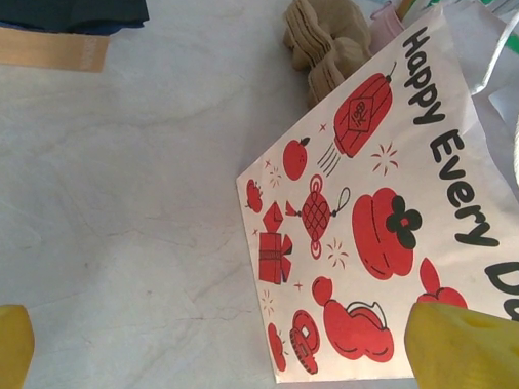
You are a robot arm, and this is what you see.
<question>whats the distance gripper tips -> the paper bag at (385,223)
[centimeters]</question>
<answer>18.9</answer>
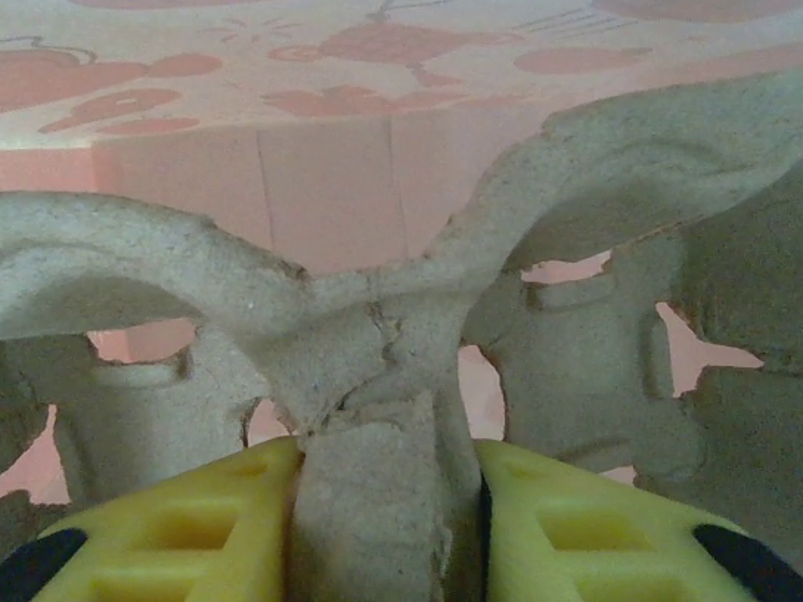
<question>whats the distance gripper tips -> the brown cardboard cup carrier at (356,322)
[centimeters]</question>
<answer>3.6</answer>
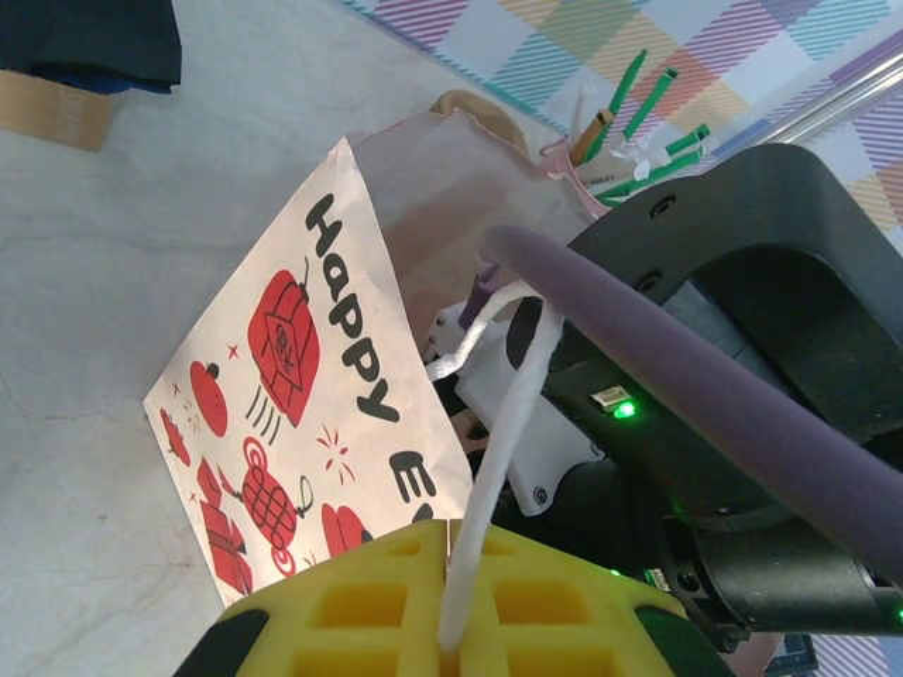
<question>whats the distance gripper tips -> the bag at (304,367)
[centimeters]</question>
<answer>11.5</answer>
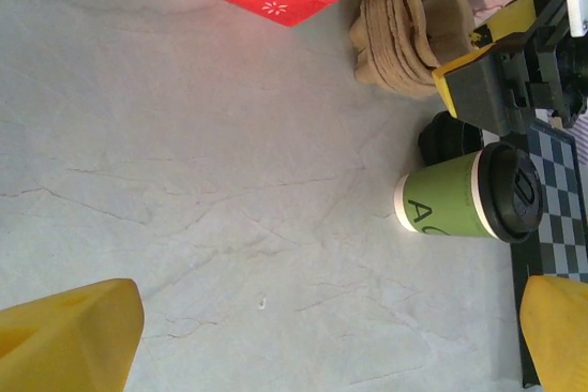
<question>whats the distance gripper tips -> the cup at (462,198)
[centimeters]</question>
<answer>28.9</answer>
